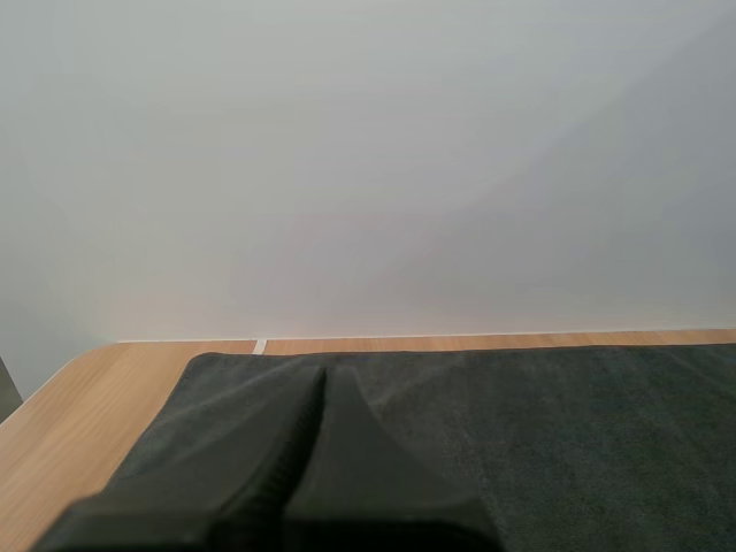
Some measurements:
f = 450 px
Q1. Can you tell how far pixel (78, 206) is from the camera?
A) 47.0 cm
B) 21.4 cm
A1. A) 47.0 cm

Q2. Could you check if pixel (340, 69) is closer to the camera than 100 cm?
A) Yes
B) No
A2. A) Yes

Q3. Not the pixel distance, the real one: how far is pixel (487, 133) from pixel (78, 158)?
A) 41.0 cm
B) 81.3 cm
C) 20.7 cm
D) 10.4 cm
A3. A) 41.0 cm

